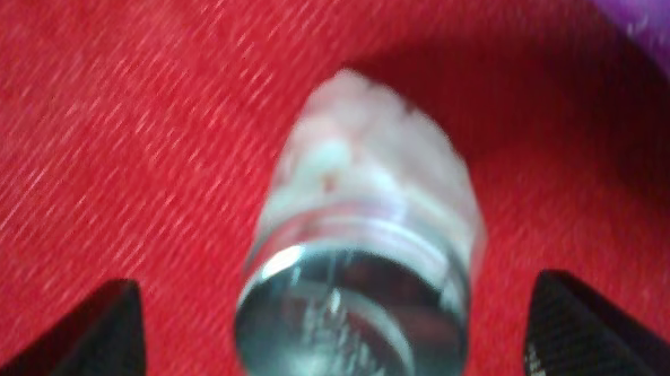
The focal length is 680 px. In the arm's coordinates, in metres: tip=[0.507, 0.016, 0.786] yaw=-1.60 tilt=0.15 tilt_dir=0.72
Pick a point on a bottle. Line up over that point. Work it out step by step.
Bottle: pixel (351, 330)
Where the gripper would land: (349, 209)
Error right in the image: about 0.005 m
Error up in the image: about 0.018 m (measured parallel to the ground, though from here the point appears below the landing spot)
Image right, in the arm's axes = (cos(yaw), sin(yaw)) = (cos(-1.60), sin(-1.60)) = (-0.029, -1.000)
Image up, in the arm's axes = (-sin(yaw), cos(yaw)) = (1.000, -0.029)
Move = error right * image right + error up * image up = 0.005 * (-0.029, -1.000) + 0.018 * (1.000, -0.029) = (0.018, -0.006) m
Goal = tip + move = (0.507, 0.016) + (0.018, -0.006) = (0.525, 0.010) m
Distance to move = sqrt(0.018^2 + (-0.006)^2) = 0.019 m
Lined up before moving (within 0.02 m)? 0.019 < 0.02, so yes
